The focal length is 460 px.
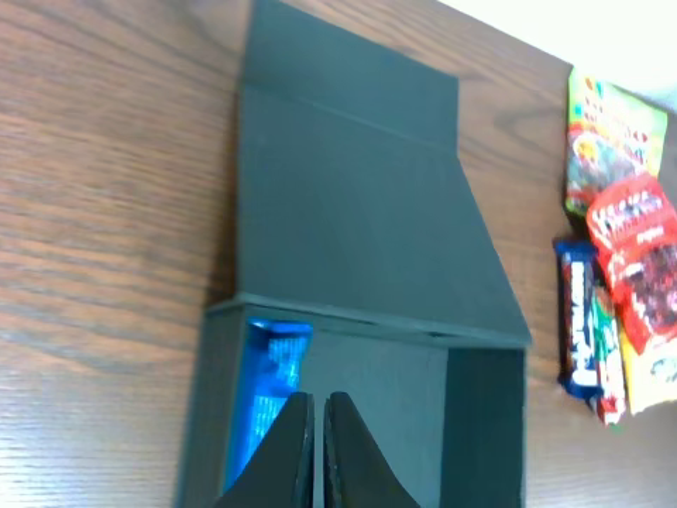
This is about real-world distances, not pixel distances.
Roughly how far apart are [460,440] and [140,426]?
222 mm

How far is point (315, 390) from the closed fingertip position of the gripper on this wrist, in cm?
22.5

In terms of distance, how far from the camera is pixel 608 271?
435mm

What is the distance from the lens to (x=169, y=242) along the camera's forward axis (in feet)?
0.928

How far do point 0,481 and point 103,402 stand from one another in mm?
59

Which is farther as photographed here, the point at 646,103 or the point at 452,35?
the point at 646,103

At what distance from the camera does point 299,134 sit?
1.027 feet

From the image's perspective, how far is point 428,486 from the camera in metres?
0.343

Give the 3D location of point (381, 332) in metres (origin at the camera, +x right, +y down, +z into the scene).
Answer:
(0.027, 0.050, 0.292)

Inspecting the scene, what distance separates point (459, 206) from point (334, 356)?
0.148 m

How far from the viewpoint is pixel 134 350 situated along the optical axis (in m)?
0.264

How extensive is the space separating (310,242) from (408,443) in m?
0.182

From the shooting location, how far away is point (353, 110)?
36.3 centimetres

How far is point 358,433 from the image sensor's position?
7.4 cm

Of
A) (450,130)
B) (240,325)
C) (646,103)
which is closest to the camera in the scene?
(240,325)

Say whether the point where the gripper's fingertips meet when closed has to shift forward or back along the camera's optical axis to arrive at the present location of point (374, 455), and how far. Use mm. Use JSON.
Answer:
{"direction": "back", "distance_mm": 28}

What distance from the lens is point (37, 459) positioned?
0.233m

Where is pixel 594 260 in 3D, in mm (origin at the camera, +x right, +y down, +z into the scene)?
(241, 6, 442)

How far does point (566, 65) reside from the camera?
51.6 cm

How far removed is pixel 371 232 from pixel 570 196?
0.284 meters

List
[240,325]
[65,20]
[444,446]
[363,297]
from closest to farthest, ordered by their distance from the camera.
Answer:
[240,325]
[363,297]
[65,20]
[444,446]

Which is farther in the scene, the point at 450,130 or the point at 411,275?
the point at 450,130

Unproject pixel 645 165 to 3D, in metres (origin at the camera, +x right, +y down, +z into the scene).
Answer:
(0.349, -0.100, 0.534)

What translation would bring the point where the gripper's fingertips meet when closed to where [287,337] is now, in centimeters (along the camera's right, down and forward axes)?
(-2.5, 1.5, 17.1)

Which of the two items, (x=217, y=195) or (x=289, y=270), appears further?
(x=217, y=195)

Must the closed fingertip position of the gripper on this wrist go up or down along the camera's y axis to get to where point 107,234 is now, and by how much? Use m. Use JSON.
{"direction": "up", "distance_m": 0.045}

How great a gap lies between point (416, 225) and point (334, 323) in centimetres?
9.6
